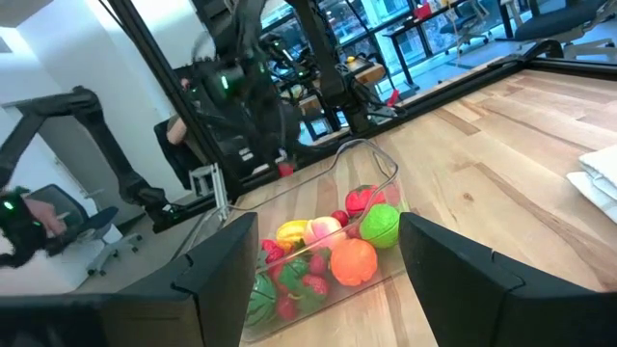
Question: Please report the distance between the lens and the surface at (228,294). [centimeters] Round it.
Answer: 7 cm

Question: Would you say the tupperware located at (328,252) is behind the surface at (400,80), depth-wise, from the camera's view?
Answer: no

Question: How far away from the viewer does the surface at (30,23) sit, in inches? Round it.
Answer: 137 in

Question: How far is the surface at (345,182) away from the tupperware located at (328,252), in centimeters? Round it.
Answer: 30 cm

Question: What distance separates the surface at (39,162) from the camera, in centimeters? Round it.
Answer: 386 cm

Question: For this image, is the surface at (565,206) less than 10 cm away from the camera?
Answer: no

